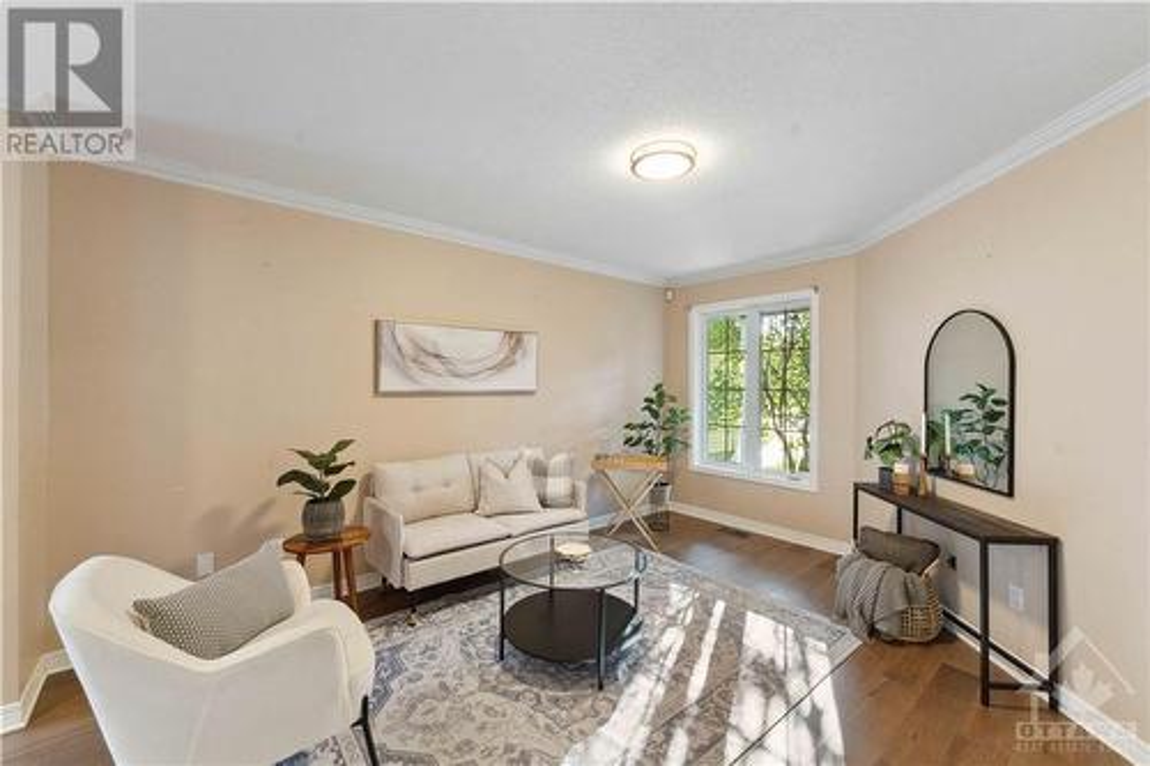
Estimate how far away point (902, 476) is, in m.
2.891
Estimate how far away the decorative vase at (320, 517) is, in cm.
253.3
